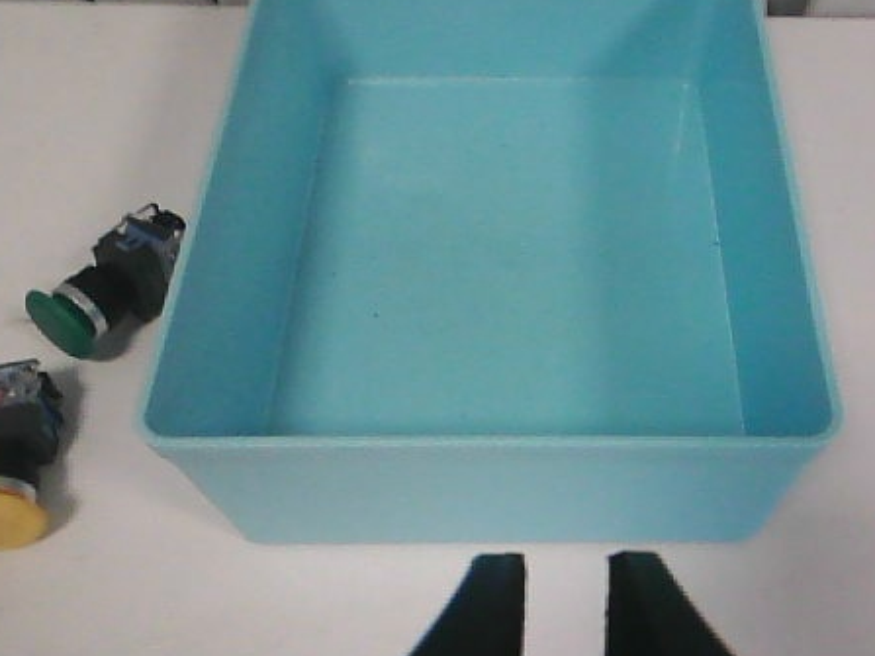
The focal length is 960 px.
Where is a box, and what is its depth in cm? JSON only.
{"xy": [492, 300], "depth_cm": 47.3}
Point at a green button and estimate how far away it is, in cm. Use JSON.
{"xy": [55, 316], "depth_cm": 42.8}
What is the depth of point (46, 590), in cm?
39.5
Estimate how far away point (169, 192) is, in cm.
51.5
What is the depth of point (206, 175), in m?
0.38
